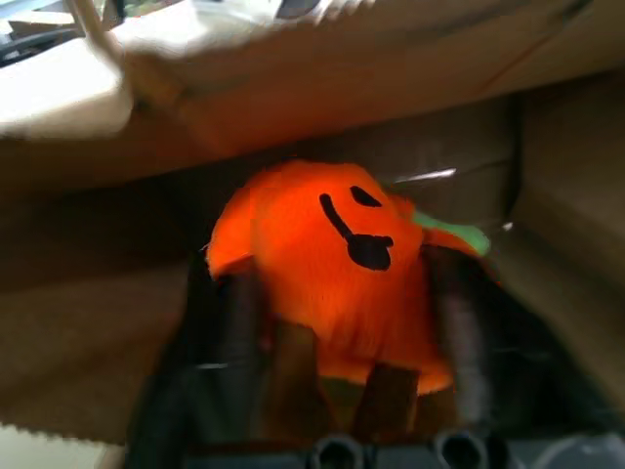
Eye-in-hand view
Q: Estimate the camera's range to the spot at column 318, row 258. In inches, please. Digits only.
A: 3.7
Q: Report the point-to-point distance between the orange plush toy located at column 332, row 270 and the spot at column 318, row 258. In inches, please. Digits only.
A: 0.2
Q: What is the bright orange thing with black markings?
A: It's a soft plush toy that looks like a jack-o'-lantern pumpkin.
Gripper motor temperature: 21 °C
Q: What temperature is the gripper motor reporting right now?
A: The gripper motor is reporting 21 °C.
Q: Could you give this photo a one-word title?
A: Pickup
Q: How far off is the spot at column 569, row 353 from whoever took this picture (inches)? Digits only.
A: 2.7
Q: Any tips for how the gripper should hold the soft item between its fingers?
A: Squeeze gently and lift slowly.
